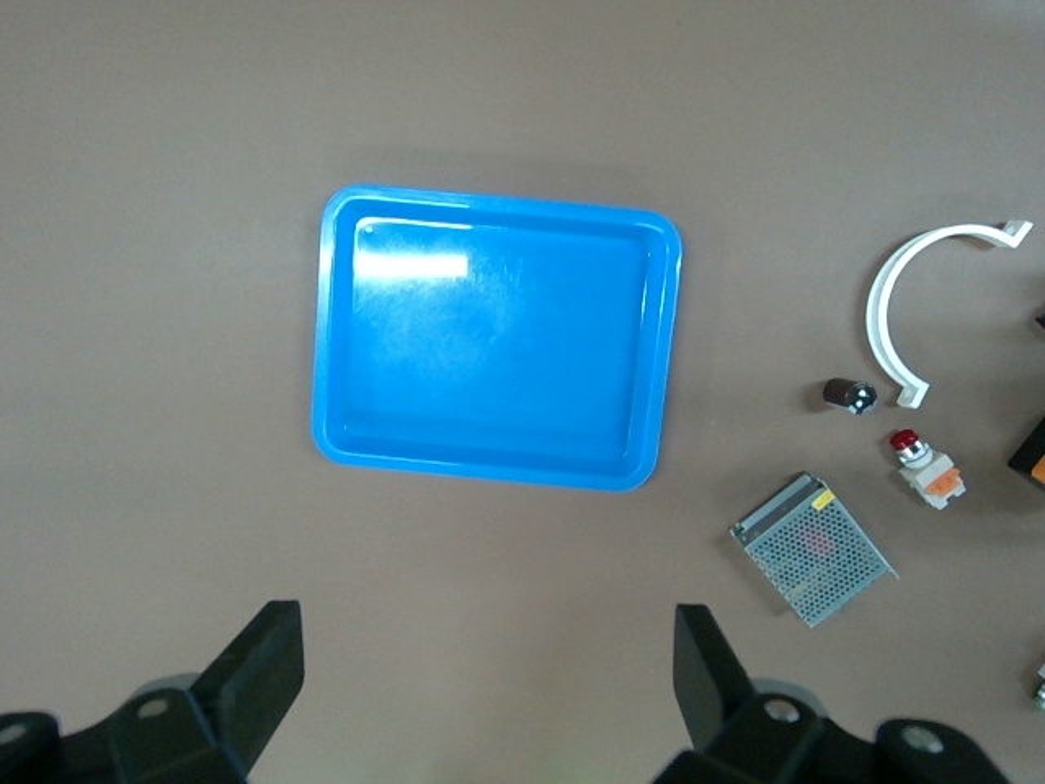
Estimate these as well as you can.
Find the true width of the blue tray at (x=495, y=330). Measure in mm. Leave out the unit.
Answer:
333
I want to know how far the blue tray at (x=495, y=330) is from the camera. Measure in mm. Leave out the unit.
Answer:
622
